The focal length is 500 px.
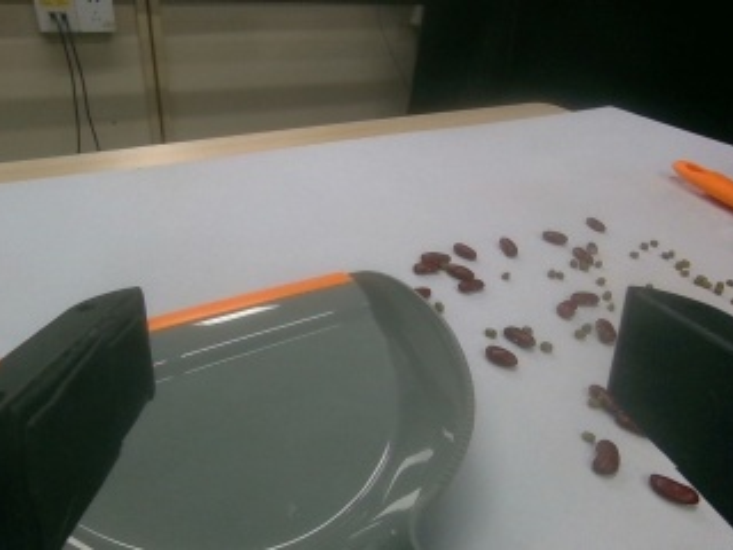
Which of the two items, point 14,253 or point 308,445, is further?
point 14,253

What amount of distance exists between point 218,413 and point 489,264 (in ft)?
0.619

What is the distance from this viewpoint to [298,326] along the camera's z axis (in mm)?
236

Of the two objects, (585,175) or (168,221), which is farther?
(585,175)

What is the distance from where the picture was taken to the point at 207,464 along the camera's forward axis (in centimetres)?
17.2

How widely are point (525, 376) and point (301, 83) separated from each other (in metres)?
1.504

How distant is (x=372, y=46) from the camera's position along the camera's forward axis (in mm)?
1617

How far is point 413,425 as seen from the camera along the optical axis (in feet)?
0.653

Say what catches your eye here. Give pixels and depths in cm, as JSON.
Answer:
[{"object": "dustpan", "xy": [303, 402], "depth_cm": 20.2}]

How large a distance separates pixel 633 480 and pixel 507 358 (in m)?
0.067

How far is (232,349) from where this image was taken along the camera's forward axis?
0.713 ft

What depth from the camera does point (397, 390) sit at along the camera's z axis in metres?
0.213

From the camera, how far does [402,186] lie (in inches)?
15.37

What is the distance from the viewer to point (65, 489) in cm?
6.2

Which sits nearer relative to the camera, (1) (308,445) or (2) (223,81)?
(1) (308,445)

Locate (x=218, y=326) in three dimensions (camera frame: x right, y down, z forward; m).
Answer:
(-0.069, 0.024, 0.226)

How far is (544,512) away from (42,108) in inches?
54.53

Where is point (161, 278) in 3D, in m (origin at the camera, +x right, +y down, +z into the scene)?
(-0.111, 0.002, 0.260)
